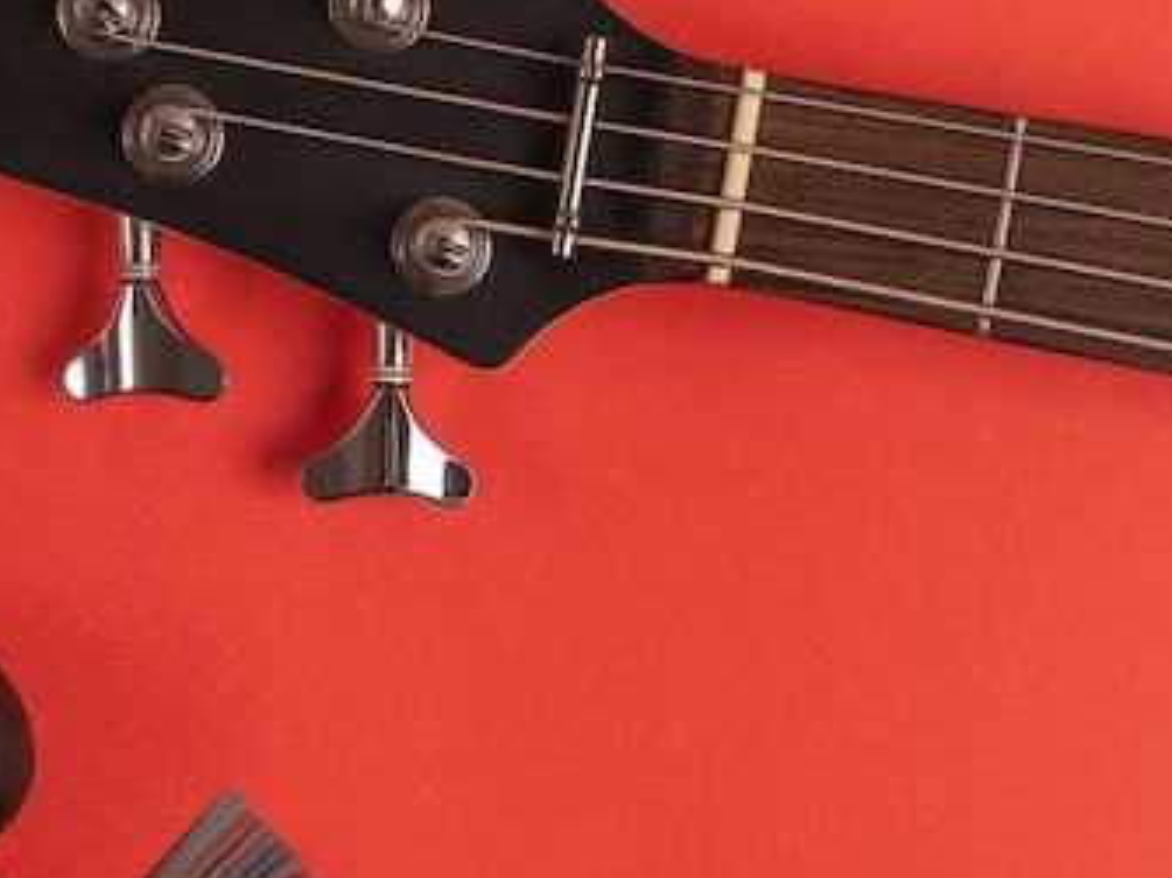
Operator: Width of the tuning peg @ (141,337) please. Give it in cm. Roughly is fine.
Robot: 3
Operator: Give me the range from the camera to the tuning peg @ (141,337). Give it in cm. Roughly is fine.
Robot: 58
